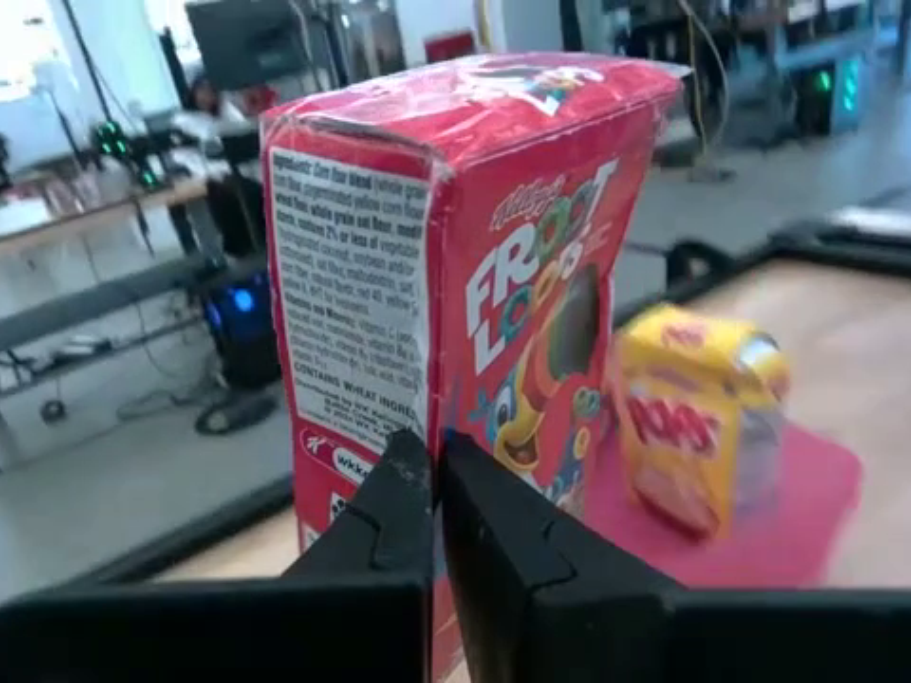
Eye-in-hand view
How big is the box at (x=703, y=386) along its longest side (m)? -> 0.101
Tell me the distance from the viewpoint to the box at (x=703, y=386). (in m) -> 0.263
